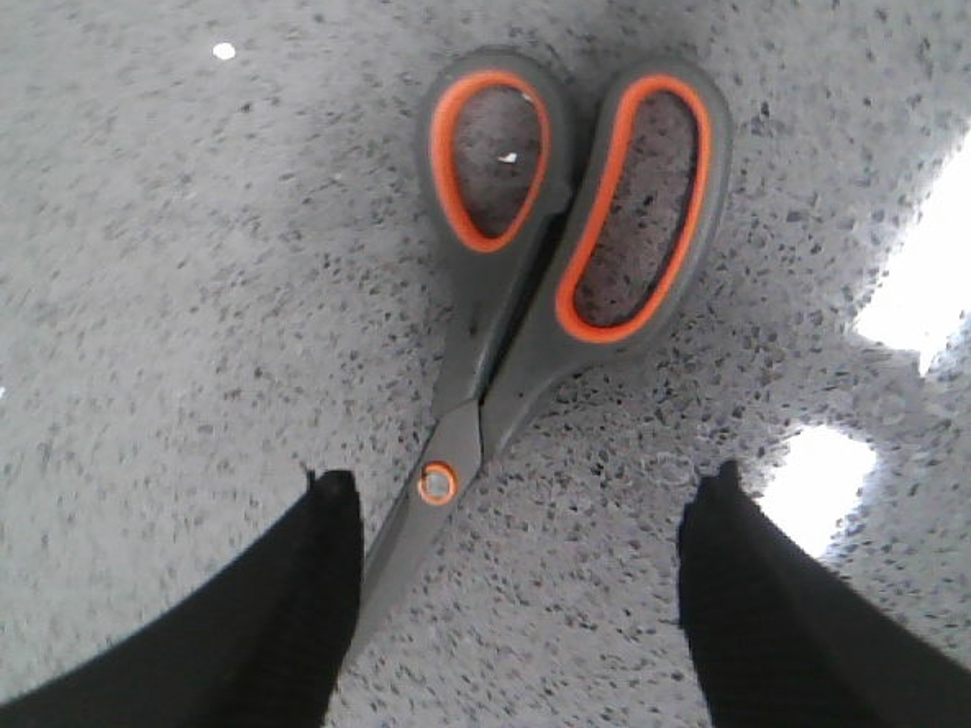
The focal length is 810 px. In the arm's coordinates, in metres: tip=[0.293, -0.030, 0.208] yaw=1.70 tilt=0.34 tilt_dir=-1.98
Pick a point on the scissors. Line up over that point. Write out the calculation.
Scissors: pixel (519, 330)
Where the gripper would land: (626, 371)
Gap right in the picture ≈ -0.026 m
Gap up in the picture ≈ 0.009 m
Picture right, in the arm's axes = (cos(yaw), sin(yaw)) = (cos(1.70), sin(1.70)) = (-0.129, 0.992)
Picture up, in the arm's axes = (-sin(yaw), cos(yaw)) = (-0.992, -0.129)
Move = gap right * picture right + gap up * picture up = -0.026 * (-0.129, 0.992) + 0.009 * (-0.992, -0.129) = (-0.006, -0.027) m
New position = tip + move = (0.293, -0.030) + (-0.006, -0.027) = (0.287, -0.057) m
Length of the move = sqrt((-0.006)^2 + (-0.027)^2) = 0.028 m
Lined up to begin with (within 0.02 m)? 0.028 >= 0.02, so no
